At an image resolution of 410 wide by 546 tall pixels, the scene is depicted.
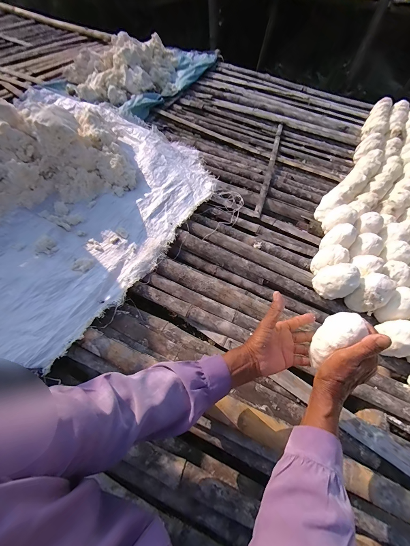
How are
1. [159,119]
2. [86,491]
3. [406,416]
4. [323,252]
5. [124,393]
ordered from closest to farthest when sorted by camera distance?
[86,491]
[124,393]
[406,416]
[323,252]
[159,119]

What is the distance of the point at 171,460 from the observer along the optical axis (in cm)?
44.0

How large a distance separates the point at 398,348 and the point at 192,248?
1.847ft

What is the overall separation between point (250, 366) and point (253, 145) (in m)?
1.017

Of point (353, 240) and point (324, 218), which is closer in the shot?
point (353, 240)

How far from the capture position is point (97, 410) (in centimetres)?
27.9

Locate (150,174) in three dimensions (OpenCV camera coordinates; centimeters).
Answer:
(-19.6, -35.9, 88.7)

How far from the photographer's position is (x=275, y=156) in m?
1.034

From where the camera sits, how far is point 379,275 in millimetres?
600

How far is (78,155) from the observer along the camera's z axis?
2.517 ft

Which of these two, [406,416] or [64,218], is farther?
[64,218]

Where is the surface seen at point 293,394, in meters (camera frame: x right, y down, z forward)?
(0.194, 0.267, 0.540)

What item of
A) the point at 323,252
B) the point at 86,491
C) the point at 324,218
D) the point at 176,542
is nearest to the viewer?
the point at 86,491

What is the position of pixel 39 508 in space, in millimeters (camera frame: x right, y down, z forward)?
(-119, 171, 177)

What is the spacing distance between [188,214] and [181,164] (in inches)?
10.92

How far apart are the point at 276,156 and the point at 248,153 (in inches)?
4.79

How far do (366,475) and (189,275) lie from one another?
1.771ft

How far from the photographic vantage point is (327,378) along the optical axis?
1.177 ft

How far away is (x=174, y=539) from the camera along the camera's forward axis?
382 millimetres

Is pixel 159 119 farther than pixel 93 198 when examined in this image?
Yes

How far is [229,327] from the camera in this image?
2.012 feet

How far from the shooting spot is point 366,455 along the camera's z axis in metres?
0.478

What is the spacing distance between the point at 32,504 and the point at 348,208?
2.825ft
